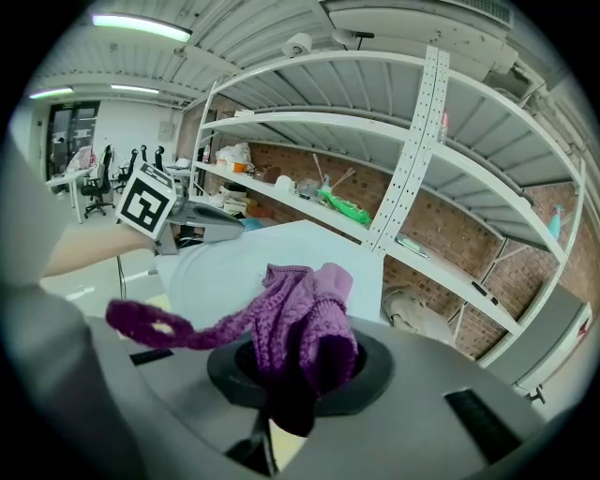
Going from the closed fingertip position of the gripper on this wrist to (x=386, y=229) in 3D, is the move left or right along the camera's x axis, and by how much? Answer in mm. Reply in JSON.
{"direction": "right", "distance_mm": 331}

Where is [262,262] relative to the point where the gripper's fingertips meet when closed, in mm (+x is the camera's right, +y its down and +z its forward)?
(-60, -18, 124)

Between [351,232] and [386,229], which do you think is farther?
[351,232]

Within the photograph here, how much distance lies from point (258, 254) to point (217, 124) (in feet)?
4.664

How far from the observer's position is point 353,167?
108.4 cm

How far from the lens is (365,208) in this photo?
1121 millimetres

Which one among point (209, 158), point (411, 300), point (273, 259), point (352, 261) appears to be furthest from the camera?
point (209, 158)

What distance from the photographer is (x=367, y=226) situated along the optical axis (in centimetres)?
61.4

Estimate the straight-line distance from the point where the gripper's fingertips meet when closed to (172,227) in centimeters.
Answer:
19.7

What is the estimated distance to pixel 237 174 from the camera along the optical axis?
88.8 cm

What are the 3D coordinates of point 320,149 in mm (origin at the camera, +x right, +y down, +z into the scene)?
(153, -807, 1113)

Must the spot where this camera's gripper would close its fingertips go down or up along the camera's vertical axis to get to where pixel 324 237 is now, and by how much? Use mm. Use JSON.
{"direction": "up", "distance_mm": 63}

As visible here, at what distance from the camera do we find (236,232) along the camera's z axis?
0.807ft

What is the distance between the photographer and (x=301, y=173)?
4.451 ft

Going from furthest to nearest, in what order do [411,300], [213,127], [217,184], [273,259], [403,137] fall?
1. [217,184]
2. [213,127]
3. [411,300]
4. [403,137]
5. [273,259]

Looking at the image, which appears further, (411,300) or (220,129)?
(220,129)

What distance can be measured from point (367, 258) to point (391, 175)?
955mm

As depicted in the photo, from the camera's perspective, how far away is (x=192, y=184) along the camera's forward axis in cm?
139.6

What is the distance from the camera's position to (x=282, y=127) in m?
0.831

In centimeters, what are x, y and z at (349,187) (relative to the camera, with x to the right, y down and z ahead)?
(40.2, -46.2, 115.1)

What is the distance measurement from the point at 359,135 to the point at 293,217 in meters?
1.043

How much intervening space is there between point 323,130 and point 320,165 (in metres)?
0.539

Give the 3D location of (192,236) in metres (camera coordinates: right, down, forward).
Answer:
(-0.173, -0.007, 0.190)

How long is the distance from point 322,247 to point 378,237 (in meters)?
0.306

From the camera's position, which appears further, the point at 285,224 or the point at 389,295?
the point at 389,295

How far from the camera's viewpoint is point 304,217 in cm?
145.8

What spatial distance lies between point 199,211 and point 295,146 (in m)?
1.342
